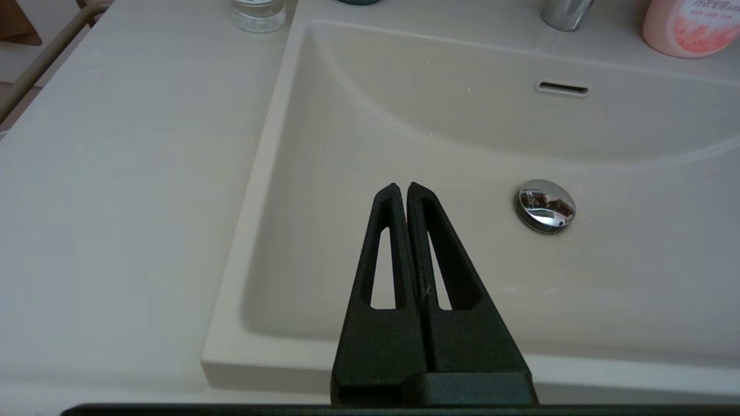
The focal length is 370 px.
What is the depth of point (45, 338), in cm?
26.8
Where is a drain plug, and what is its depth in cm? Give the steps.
Location: (545, 204)
Edges: (517, 192), (571, 221)
Span in the image = sqrt((571 - 517)^2 + (221 - 192)^2) = 61 px
Actual span: about 6.8 cm
Distance from the camera = focal length * actual span / span in the image = 370 * 6.8 / 61 = 41.2 cm
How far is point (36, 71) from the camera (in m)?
0.427
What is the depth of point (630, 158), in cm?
48.4
